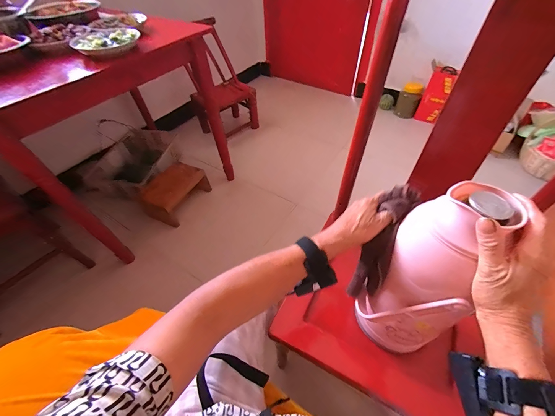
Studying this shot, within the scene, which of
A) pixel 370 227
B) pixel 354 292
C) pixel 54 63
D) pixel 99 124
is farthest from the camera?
pixel 99 124

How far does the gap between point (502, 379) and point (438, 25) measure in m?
2.136

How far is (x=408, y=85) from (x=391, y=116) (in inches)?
9.83

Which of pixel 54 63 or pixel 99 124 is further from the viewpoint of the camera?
pixel 99 124

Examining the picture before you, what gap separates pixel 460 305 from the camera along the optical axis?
305 millimetres

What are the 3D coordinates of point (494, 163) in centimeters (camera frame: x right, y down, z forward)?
(147.8, -30.4, 168.5)

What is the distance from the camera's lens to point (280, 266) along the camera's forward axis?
332mm

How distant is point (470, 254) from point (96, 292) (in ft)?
4.562

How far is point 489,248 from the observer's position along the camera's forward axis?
0.264 metres

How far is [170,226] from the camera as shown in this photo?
1.235 metres

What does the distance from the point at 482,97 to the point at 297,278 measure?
44.6 centimetres

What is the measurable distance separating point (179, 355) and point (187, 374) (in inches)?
1.02

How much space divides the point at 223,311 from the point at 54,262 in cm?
115.8

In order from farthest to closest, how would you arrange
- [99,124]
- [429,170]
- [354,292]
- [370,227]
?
[99,124], [429,170], [354,292], [370,227]

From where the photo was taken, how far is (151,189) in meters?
1.132

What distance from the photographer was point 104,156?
1.314 m

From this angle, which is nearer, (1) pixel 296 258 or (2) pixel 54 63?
(1) pixel 296 258

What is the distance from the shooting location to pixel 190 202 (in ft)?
4.226

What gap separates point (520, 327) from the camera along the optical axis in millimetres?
249

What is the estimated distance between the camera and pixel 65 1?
834 mm

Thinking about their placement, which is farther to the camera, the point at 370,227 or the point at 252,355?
the point at 252,355

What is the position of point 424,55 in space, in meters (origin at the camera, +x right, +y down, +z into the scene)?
(1.062, -1.107, 1.789)

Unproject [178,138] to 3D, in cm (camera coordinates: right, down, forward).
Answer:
(-59.7, -41.5, 148.6)
